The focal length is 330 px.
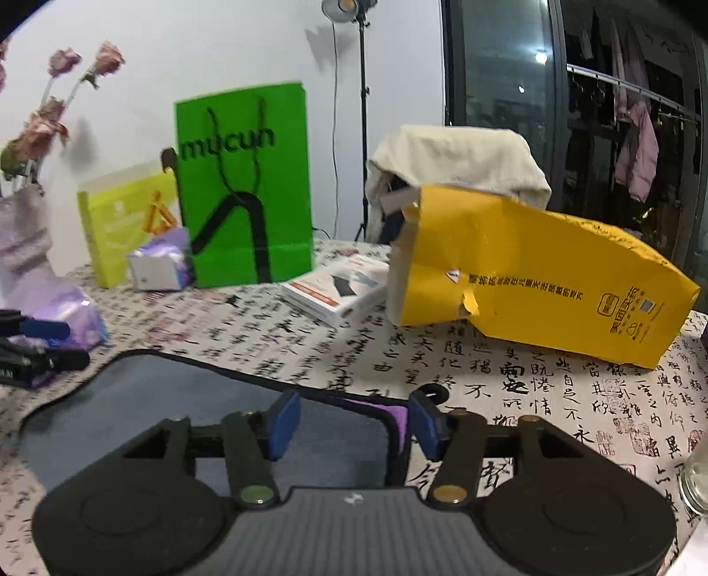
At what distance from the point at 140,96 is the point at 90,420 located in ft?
2.94

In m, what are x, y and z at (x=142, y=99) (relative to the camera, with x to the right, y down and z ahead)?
(-0.598, -0.610, 0.613)

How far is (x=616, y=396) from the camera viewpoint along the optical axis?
22.8cm

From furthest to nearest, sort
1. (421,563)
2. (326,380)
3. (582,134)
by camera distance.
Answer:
(582,134)
(326,380)
(421,563)

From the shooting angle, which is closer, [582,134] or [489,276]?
[489,276]

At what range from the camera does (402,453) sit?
0.637ft

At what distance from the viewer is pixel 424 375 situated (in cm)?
27.4

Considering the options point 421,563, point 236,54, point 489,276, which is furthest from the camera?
point 236,54

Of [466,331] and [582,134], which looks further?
[582,134]

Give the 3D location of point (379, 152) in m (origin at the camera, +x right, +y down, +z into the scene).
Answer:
(0.085, -0.614, 1.107)

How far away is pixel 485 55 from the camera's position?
1264 millimetres

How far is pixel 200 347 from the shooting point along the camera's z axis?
316mm

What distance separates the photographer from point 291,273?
442 millimetres

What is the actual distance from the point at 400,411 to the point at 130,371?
0.25 meters

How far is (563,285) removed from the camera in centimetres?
21.9

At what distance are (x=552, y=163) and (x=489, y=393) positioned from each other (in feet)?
5.72

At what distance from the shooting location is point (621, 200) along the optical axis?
2.08 m

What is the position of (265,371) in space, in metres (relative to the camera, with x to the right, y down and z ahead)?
(-0.082, 0.048, 0.284)

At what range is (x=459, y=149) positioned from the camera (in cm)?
101.8

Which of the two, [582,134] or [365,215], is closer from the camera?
[365,215]

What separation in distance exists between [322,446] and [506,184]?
110.7 centimetres

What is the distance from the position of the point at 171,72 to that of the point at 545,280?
42.92 inches

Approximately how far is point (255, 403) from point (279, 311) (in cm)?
16.1
